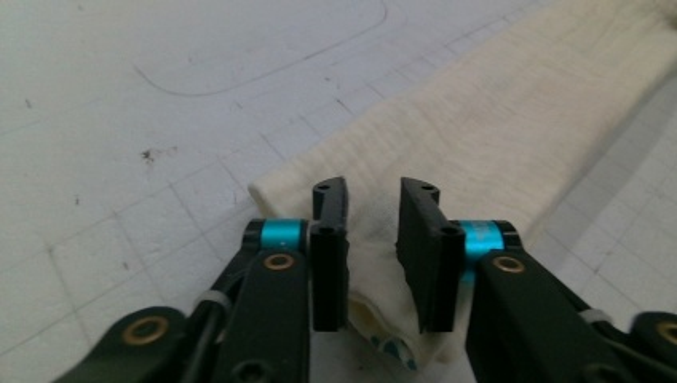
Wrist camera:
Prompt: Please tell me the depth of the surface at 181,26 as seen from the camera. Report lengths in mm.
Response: 178 mm

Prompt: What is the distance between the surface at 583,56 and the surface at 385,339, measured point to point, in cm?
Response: 20 cm

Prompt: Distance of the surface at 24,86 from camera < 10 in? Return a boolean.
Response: true

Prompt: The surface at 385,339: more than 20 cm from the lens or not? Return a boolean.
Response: false

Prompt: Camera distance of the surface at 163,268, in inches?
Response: 4 in

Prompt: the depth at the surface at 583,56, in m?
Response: 0.19 m

